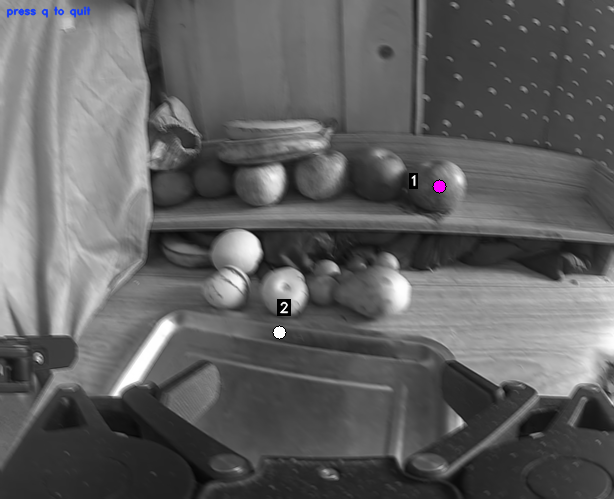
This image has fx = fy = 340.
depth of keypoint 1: 359 millimetres
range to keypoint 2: 325 millimetres
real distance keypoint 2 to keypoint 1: 233 millimetres
